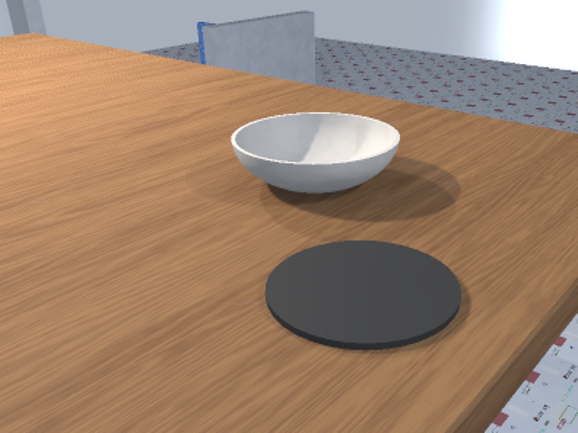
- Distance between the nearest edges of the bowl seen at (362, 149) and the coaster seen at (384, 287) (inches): 2.3
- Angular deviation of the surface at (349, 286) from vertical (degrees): 90
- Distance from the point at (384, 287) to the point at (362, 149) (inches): 7.9
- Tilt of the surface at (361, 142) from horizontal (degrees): 50
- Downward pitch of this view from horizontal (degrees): 25
